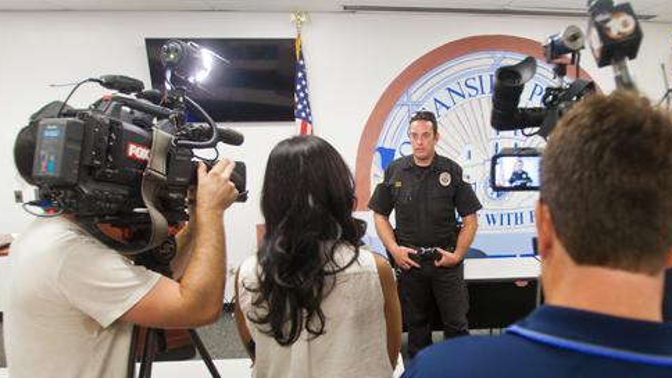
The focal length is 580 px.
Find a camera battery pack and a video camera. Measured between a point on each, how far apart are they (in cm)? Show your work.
Camera battery pack: pixel (59, 150), depth ≈ 127.6 cm
Video camera: pixel (125, 154), depth ≈ 136.9 cm
Difference in the image plane ≈ 10.0 cm
Depth difference = 136.9 - 127.6 = 9.3 cm
Straight-line distance = √(difference in the image plane² + depth difference²) = √(10.0² + 9.3²) = 13.7 cm
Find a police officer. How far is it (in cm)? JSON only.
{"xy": [426, 234], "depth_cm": 321.5}
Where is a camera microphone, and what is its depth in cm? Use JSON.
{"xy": [221, 134], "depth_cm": 166.9}
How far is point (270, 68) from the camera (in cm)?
422.4
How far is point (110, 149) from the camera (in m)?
1.352
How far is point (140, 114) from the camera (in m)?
1.508
